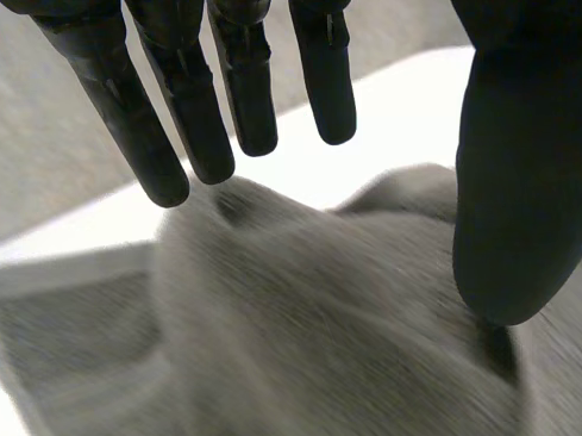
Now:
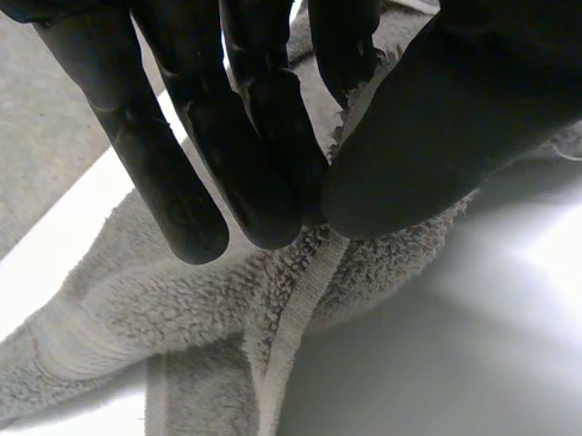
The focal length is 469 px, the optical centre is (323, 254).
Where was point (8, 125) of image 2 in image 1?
[17, 149]
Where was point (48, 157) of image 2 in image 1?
[41, 187]
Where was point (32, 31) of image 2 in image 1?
[76, 78]
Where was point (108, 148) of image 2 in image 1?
[102, 196]
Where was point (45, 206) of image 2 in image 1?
[19, 230]
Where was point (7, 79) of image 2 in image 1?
[35, 110]
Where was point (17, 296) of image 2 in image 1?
out of view
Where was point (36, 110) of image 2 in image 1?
[49, 143]
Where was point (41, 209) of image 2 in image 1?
[13, 231]
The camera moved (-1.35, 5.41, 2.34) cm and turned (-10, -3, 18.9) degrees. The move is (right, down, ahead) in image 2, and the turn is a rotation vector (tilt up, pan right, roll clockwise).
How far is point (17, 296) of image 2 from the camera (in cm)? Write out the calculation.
In image 1: out of view, so can't triangulate
Depth ≈ 50.7 cm
